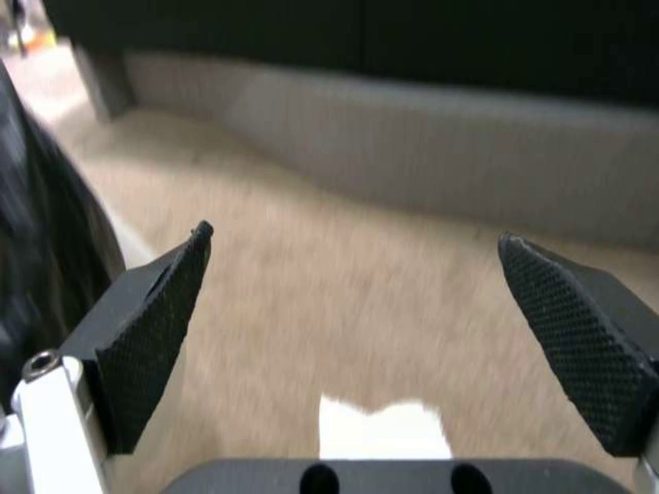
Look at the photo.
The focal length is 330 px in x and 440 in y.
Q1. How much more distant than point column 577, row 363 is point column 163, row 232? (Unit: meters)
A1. 0.451 m

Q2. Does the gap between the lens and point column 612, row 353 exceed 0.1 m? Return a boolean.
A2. false

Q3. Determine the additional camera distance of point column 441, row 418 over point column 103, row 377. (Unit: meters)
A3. 0.240 m

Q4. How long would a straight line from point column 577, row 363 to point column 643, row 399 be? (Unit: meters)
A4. 0.017 m

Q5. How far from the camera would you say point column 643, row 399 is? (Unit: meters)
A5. 0.068 m

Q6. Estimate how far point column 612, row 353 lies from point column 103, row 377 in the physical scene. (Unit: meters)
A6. 0.110 m

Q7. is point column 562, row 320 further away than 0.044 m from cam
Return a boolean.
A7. true

